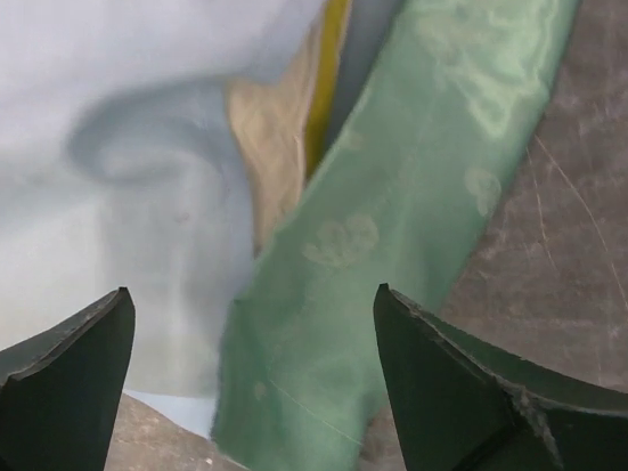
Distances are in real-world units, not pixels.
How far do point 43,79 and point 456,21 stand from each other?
186 mm

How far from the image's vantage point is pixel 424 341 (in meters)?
0.11

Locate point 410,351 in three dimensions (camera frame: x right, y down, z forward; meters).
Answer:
(0.022, 0.027, 0.117)

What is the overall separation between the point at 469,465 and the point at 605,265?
7.29 inches

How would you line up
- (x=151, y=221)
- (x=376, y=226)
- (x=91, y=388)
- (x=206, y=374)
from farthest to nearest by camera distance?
(x=376, y=226) → (x=206, y=374) → (x=151, y=221) → (x=91, y=388)

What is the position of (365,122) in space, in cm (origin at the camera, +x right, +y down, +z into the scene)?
(2.3, -5.2, 23.0)

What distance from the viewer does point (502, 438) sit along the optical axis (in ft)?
0.25

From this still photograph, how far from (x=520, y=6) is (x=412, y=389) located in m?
0.20

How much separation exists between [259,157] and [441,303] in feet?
0.39

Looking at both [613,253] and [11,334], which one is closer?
[11,334]

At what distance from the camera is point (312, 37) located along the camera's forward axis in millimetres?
173

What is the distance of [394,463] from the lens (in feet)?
0.77

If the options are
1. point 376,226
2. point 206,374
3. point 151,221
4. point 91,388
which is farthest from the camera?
point 376,226

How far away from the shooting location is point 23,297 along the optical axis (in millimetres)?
175

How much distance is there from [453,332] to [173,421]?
18.0cm

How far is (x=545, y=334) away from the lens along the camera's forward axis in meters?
0.23

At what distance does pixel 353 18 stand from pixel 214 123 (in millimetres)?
123

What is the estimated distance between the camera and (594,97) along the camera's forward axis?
24.4cm

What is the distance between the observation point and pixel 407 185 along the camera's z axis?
0.758ft

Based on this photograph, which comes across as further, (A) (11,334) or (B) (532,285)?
(B) (532,285)

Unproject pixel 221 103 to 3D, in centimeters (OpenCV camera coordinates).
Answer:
(-3.2, -4.5, 16.7)

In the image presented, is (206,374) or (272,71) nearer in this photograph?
(272,71)

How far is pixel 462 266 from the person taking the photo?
0.24 m
